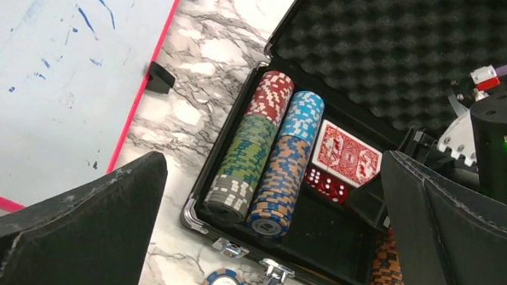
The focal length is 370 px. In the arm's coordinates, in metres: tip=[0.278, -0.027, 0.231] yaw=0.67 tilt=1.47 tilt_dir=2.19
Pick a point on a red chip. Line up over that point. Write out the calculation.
Red chip: pixel (273, 92)
Spot straight below the gripper: (158, 264)
Offset right in the picture ≈ 0.077 m
Offset up in the picture ≈ 0.175 m
Picture right, in the arm's axes = (cos(yaw), sin(yaw)) = (cos(0.67), sin(0.67)) = (0.784, 0.621)
Picture up, in the arm's axes = (-sin(yaw), cos(yaw)) = (-0.621, 0.784)
Move = offset right × picture right + offset up × picture up = 0.077 × (0.784, 0.621) + 0.175 × (-0.621, 0.784) = (-0.048, 0.185) m
New position = tip + move = (0.278, -0.027) + (-0.048, 0.185) = (0.230, 0.158) m
Distance to move = √((-0.048)² + 0.185²) = 0.191 m
Lined up to begin with (within 0.02 m)? 0.191 ≥ 0.02, so no
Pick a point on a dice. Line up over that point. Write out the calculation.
Dice: pixel (323, 181)
Spot straight below the gripper: (158, 264)
Offset right in the picture ≈ 0.151 m
Offset up in the picture ≈ 0.095 m
Picture right, in the arm's axes = (cos(yaw), sin(yaw)) = (cos(0.67), sin(0.67)) = (0.784, 0.621)
Picture up, in the arm's axes = (-sin(yaw), cos(yaw)) = (-0.621, 0.784)
Move = offset right × picture right + offset up × picture up = 0.151 × (0.784, 0.621) + 0.095 × (-0.621, 0.784) = (0.059, 0.168) m
New position = tip + move = (0.278, -0.027) + (0.059, 0.168) = (0.337, 0.141) m
Distance to move = √(0.059² + 0.168²) = 0.178 m
Lined up to begin with (within 0.02 m)? 0.178 ≥ 0.02, so no
